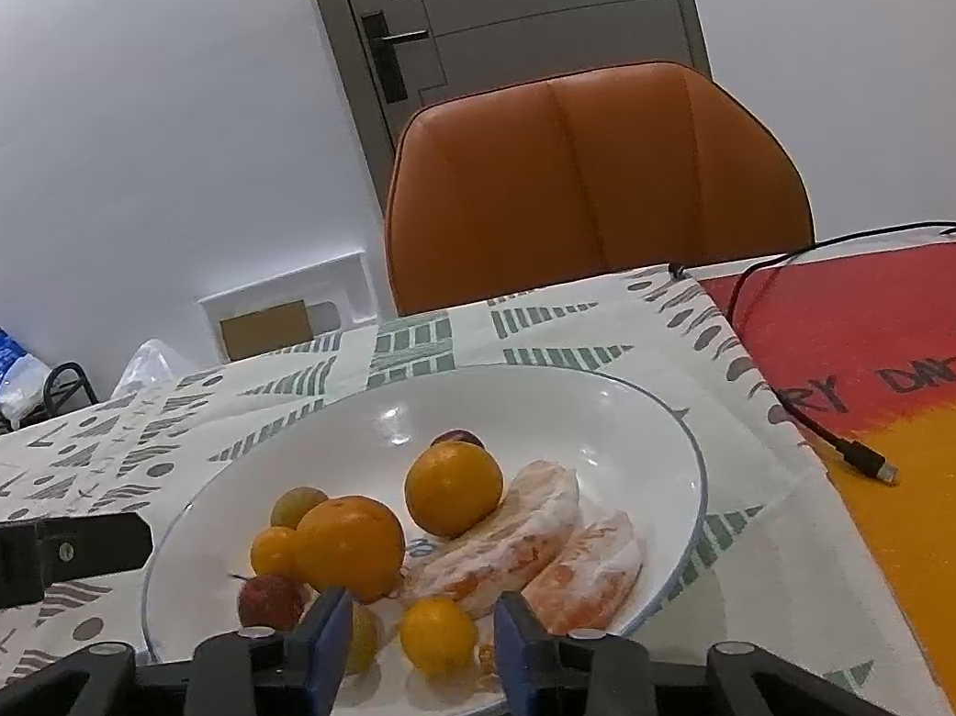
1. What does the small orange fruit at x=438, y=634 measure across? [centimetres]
2.5 centimetres
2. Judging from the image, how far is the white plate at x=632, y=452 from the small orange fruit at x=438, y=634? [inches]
4.1 inches
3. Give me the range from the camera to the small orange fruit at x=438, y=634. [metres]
0.198 metres
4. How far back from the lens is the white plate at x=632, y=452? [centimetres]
24.9 centimetres
